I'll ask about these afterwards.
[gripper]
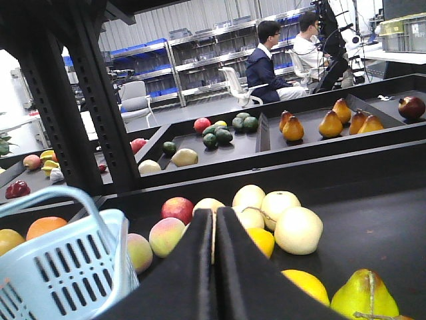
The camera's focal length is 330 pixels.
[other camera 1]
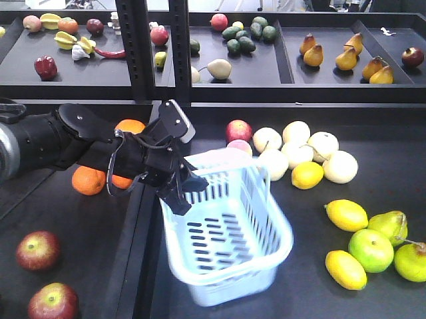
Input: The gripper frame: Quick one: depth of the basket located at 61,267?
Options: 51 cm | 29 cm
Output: 51 cm
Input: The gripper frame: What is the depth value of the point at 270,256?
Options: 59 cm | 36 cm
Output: 59 cm
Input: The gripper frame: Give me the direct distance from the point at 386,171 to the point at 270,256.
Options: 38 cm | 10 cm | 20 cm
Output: 38 cm
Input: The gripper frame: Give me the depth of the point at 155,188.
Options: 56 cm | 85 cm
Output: 85 cm
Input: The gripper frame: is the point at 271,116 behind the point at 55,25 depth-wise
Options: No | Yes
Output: Yes
